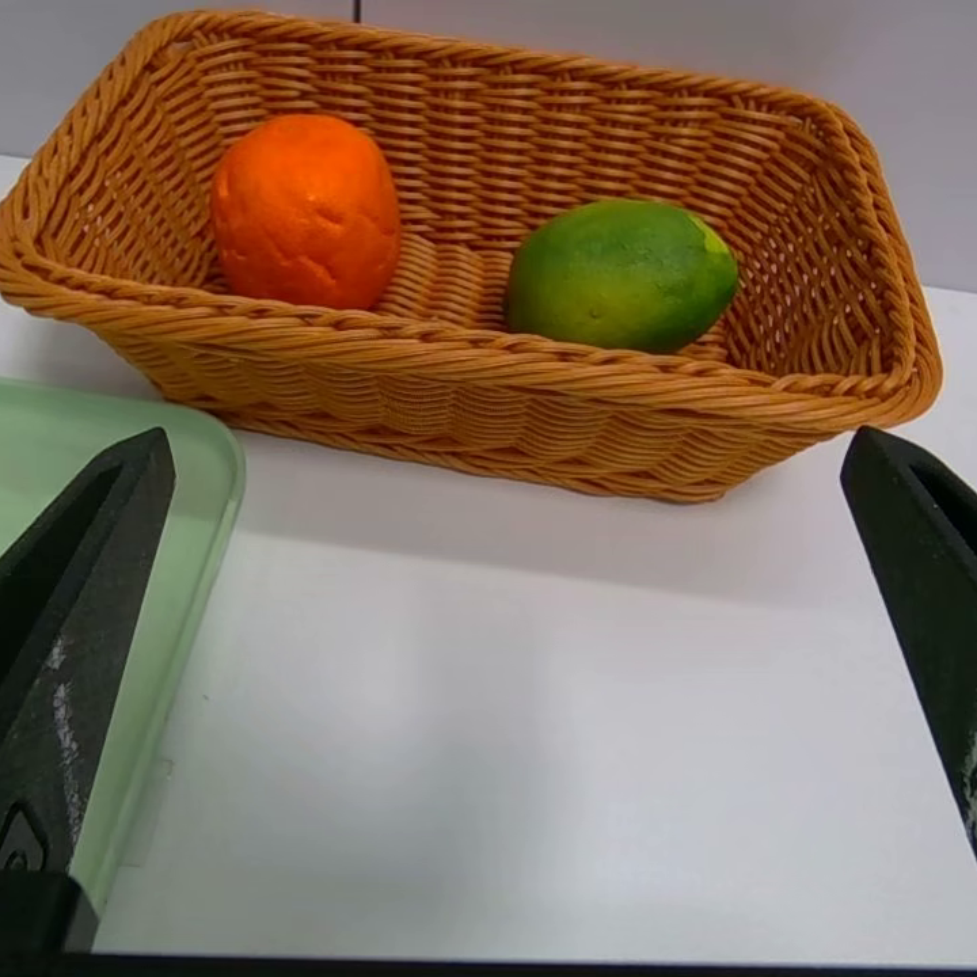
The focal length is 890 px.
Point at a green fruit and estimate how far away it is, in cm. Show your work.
Pixel: (623, 269)
Endpoints: (513, 263), (736, 285)
Apparent span = sqrt((736 - 513)**2 + (285 - 263)**2) = 224 px
Actual span ~ 8.2 cm
Depth = focal length * actual span / apparent span = 890 * 8.2 / 224 = 32.6 cm
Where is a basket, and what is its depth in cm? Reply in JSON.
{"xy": [521, 133], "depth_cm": 38.5}
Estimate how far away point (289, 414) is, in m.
0.33
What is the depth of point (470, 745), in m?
0.27
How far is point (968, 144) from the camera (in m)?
0.39
